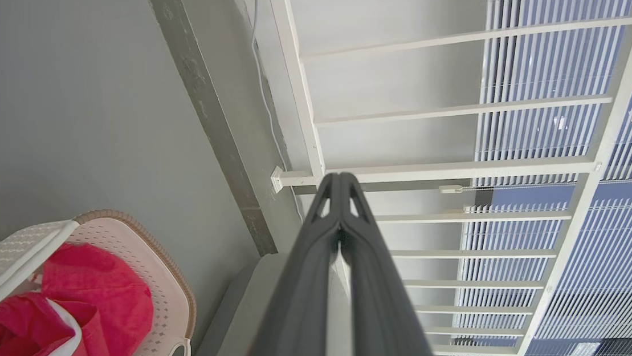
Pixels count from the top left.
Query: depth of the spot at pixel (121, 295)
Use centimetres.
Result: 40.5 cm.
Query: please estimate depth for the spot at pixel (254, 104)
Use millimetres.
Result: 857 mm.
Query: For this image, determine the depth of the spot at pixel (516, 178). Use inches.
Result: 35.5 in.
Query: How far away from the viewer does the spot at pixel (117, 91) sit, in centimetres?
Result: 50.5 cm.
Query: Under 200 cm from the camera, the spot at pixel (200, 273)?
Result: Yes.
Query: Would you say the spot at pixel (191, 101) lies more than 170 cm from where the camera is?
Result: No.
